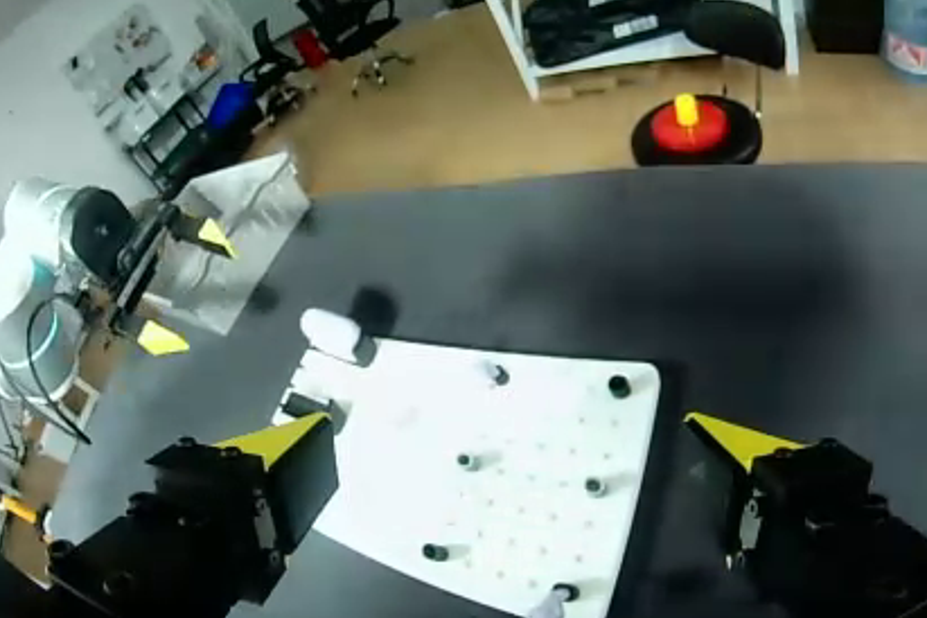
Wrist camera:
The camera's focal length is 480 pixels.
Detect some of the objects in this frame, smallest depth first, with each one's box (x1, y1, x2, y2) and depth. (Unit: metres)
black office chair: [632, 0, 787, 167], 0.890 m
cardboard box: [539, 63, 663, 104], 1.936 m
black office chair: [239, 20, 304, 122], 3.419 m

